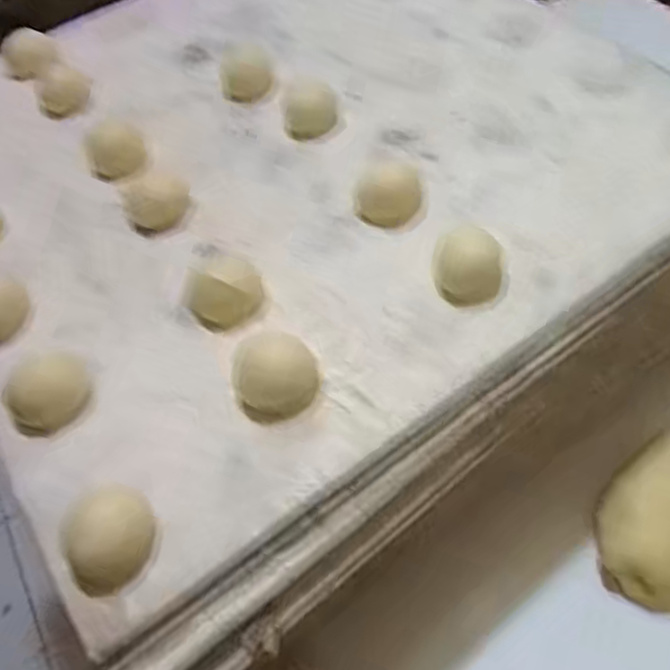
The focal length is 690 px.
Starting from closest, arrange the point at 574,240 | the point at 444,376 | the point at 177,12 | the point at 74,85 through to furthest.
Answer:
the point at 444,376
the point at 574,240
the point at 74,85
the point at 177,12

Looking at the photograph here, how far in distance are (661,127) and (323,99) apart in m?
0.275

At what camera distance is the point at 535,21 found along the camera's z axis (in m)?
0.625

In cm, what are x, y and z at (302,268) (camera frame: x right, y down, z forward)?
(-2.3, -4.7, 48.6)

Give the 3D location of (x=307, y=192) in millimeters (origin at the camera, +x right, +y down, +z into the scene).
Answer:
(-21, -110, 530)

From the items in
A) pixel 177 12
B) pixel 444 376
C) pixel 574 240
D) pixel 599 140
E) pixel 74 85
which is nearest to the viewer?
pixel 444 376

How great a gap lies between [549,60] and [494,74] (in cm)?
5.1

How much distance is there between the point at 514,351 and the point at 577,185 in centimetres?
15.0

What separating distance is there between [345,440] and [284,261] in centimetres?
14.5

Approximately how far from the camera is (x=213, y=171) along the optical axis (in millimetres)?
554

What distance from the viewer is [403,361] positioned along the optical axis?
17.12 inches

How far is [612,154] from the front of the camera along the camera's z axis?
1.654ft

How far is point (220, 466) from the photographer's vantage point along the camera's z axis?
0.414 metres

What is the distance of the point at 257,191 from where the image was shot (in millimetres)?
538

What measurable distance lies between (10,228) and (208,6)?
34.2 centimetres

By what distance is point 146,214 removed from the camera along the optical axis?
0.542m

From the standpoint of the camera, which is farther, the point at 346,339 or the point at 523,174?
the point at 523,174

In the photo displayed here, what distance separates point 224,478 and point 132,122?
340mm

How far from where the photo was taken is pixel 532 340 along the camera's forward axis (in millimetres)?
437

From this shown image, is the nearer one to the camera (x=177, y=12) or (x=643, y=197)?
(x=643, y=197)

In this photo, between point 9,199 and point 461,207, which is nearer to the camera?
point 461,207

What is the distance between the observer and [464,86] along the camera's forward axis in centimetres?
58.4

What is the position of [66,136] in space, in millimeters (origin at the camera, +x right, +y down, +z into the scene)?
(-235, -175, 606)
